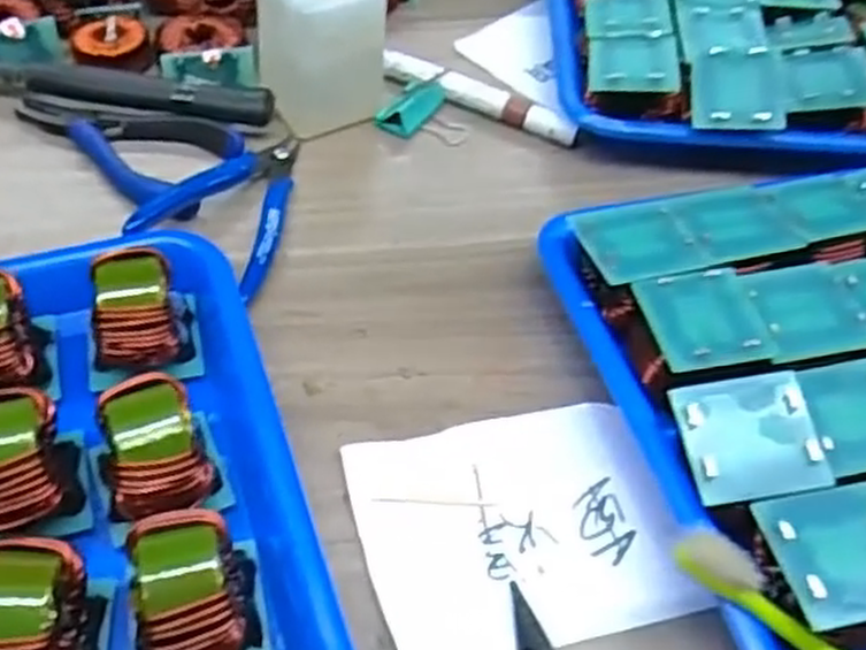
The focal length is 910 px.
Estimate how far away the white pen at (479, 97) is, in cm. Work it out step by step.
Edges: (383, 59), (577, 135)
Actual size parallel to the image plane ≈ 11.8 cm
Size in the image = √((577 − 383)² + (135 − 59)²) = 208 px
Depth = focal length × actual size / size in the image = 910 × 11.8 / 208 = 51.6 cm
